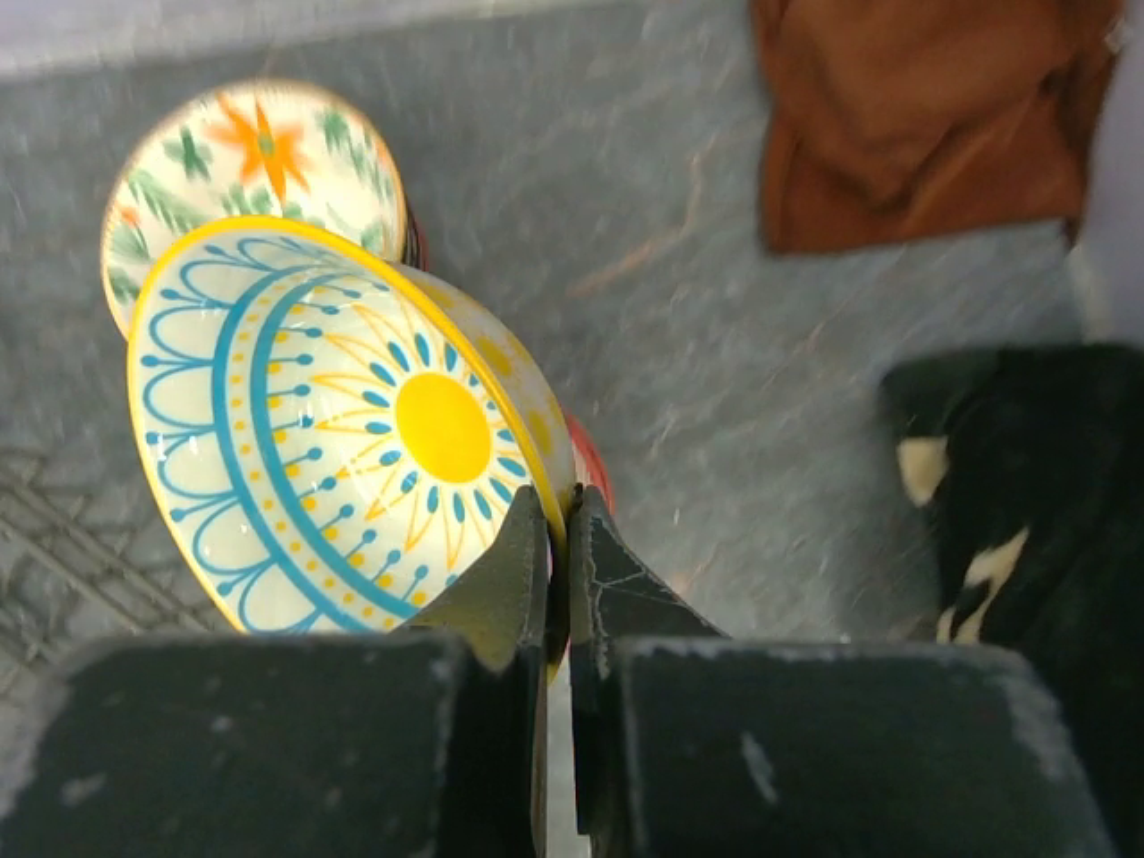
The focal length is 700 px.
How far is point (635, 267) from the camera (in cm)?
38.0
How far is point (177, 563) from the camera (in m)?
0.347
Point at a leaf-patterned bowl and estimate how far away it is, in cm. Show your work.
Location: (260, 147)
Opposite edges: (103, 229), (388, 152)
Span in the image = sqrt((388 - 103)^2 + (229 - 152)^2) = 295 px
True span: about 11.7 cm
Depth = focal length * true span / span in the image = 700 * 11.7 / 295 = 27.8 cm
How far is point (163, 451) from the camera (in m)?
0.173
